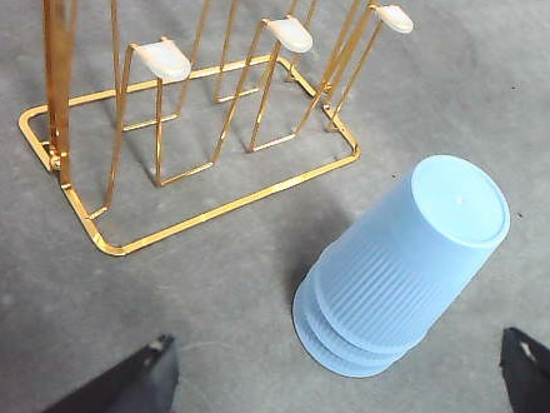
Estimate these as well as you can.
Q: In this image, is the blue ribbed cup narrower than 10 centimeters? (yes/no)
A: yes
